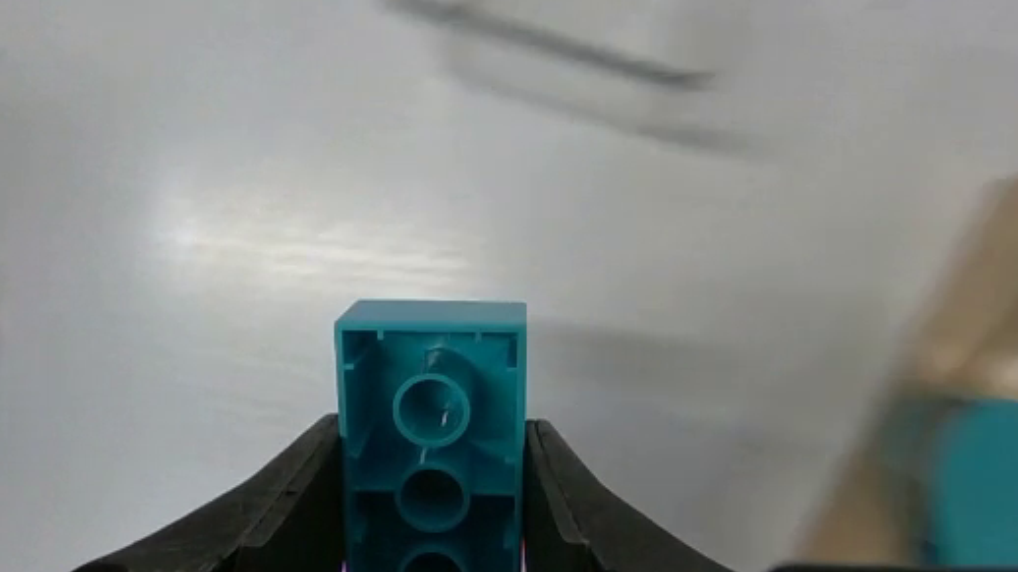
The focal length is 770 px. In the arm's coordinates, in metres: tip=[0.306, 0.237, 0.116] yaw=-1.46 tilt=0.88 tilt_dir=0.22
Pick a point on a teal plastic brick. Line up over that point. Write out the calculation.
Teal plastic brick: pixel (433, 372)
Going straight down, the gripper lands at: (435, 437)
Error right in the image ≈ 0.004 m
Error up in the image ≈ 0.014 m
Image right, in the arm's axes = (cos(yaw), sin(yaw)) = (cos(-1.46), sin(-1.46)) = (0.111, -0.994)
Image up, in the arm's axes = (-sin(yaw), cos(yaw)) = (0.994, 0.111)
Move = error right × image right + error up × image up = 0.004 × (0.111, -0.994) + 0.014 × (0.994, 0.111) = (0.014, -0.002) m
New position = tip + move = (0.306, 0.237) + (0.014, -0.002) = (0.320, 0.235) m
Length of the move = √(0.014² + (-0.002)²) = 0.014 m
Lined up to begin with (within 0.02 m)? 0.014 < 0.02, so yes
